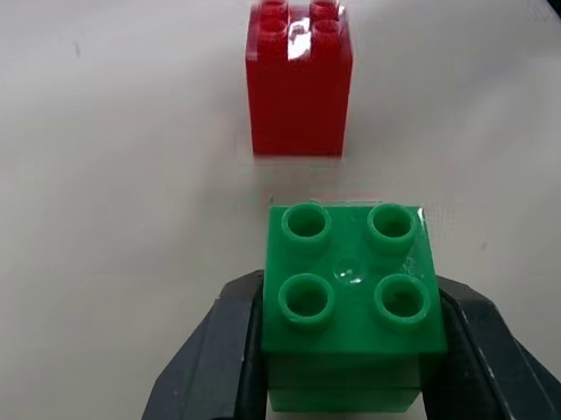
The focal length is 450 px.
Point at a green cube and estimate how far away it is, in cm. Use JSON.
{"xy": [351, 302], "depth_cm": 7.9}
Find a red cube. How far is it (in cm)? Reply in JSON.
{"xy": [297, 74], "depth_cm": 14.2}
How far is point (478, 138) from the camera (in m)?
0.167
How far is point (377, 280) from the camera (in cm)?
8.1
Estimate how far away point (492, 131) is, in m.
0.169
